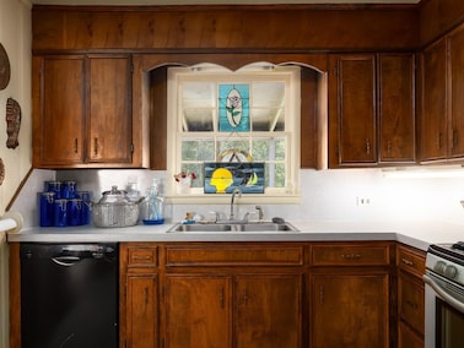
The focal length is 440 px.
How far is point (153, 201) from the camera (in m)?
3.33
